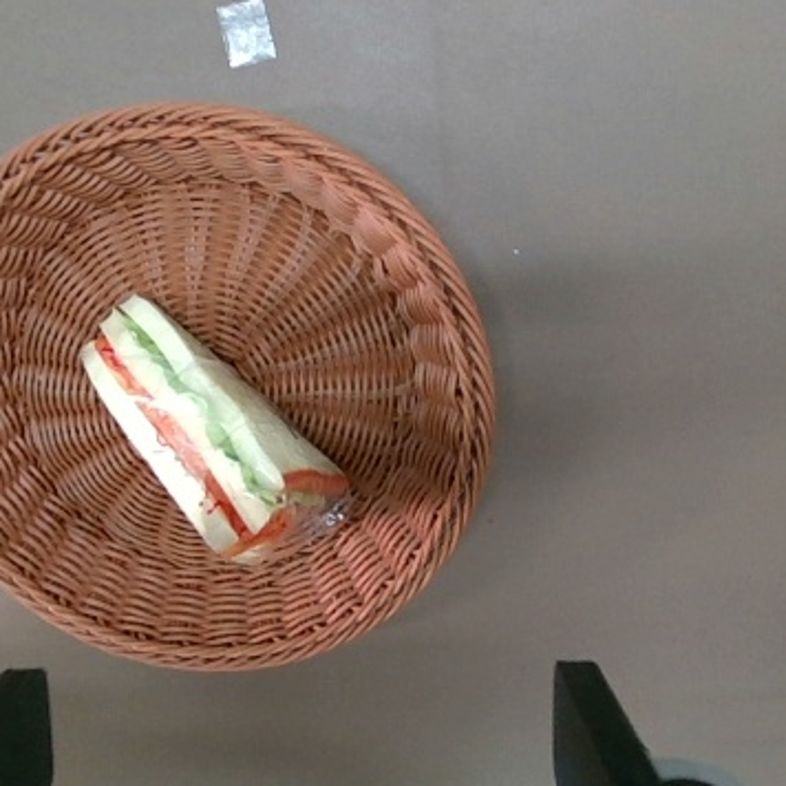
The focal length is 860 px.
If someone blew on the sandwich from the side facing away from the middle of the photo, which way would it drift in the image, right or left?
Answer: right
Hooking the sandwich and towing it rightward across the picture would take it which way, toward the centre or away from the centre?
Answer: toward the centre
